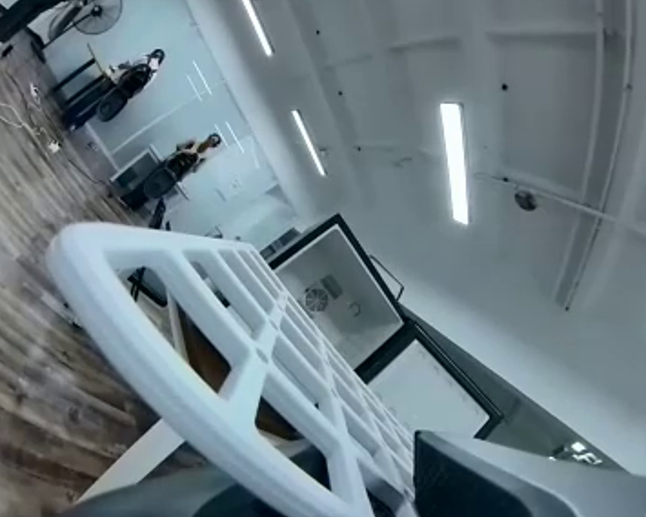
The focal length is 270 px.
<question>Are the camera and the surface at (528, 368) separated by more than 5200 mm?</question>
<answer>No.</answer>
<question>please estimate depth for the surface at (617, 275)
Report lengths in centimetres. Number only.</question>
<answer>166.2</answer>
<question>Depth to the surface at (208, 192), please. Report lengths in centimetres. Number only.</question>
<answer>460.7</answer>
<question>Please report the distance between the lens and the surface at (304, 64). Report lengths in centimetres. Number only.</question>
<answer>406.0</answer>
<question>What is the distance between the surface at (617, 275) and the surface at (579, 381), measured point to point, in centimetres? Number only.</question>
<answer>111.7</answer>
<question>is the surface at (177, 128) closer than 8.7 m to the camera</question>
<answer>Yes.</answer>
